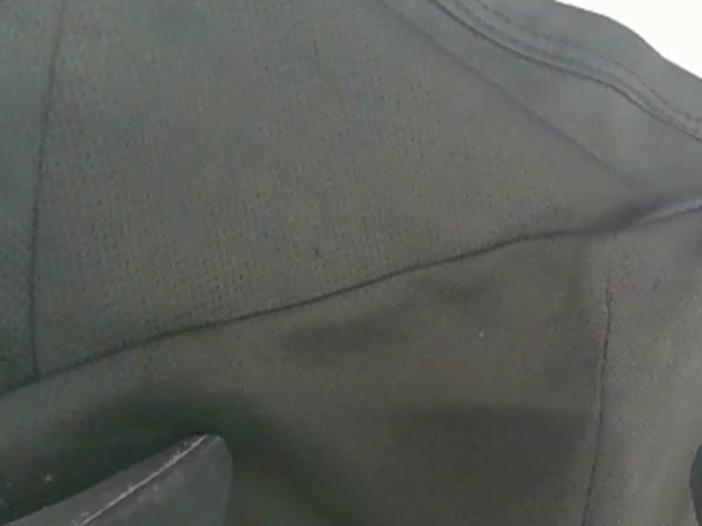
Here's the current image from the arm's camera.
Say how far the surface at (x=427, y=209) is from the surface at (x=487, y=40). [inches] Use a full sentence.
The segment joining the surface at (x=427, y=209) and the surface at (x=487, y=40) has a length of 1.5in.
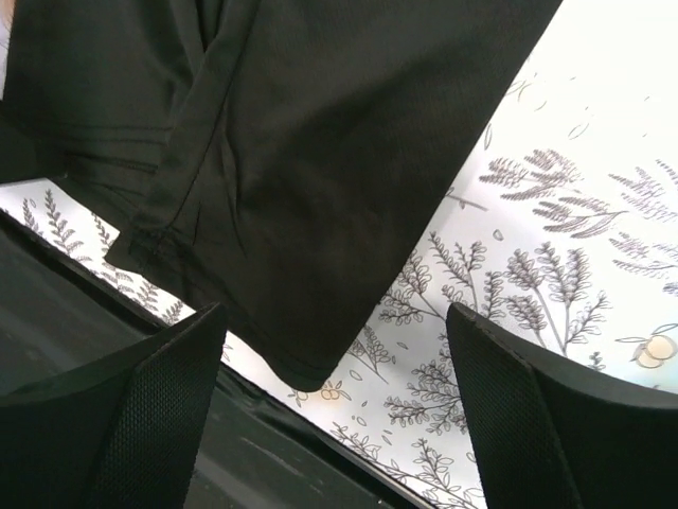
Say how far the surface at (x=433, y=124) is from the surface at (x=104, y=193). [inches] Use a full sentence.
The segment joining the surface at (x=433, y=124) and the surface at (x=104, y=193) has a length of 6.4in.
